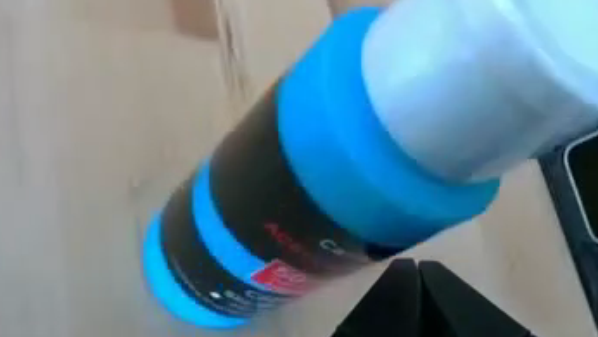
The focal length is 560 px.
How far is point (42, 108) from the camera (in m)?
0.120
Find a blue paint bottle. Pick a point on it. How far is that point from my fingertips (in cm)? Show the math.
Where the fingertips would meet: pixel (416, 296), depth ≈ 11.0 cm
Blue paint bottle: pixel (458, 78), depth ≈ 5.8 cm
Ahead = object depth - fingertip depth = 5.8 - 11.0 = -5.2 cm
Right of the fingertips ≈ 0.0 cm
Down from the fingertips ≈ -3.2 cm
Total distance = sqrt(ahead^2 + right^2 + down^2) = sqrt((-5.2)^2 + 0.0^2 + (-3.2)^2) = 6.1 cm
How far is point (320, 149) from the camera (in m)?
0.069
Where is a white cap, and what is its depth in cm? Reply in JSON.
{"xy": [502, 66], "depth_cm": 5.6}
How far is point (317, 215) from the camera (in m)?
0.073
